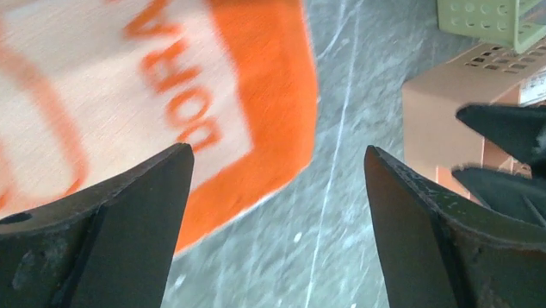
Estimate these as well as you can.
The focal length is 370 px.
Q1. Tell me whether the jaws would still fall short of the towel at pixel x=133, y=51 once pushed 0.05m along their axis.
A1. Yes

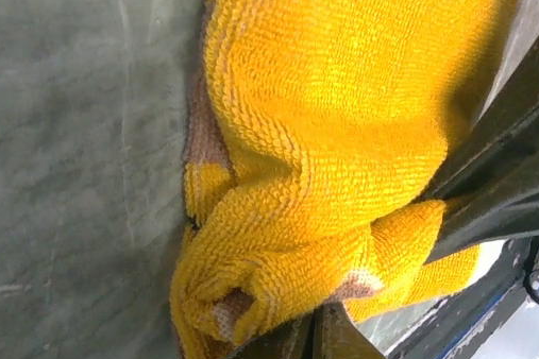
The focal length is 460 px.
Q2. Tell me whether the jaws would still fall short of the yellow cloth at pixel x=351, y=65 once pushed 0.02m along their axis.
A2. Yes

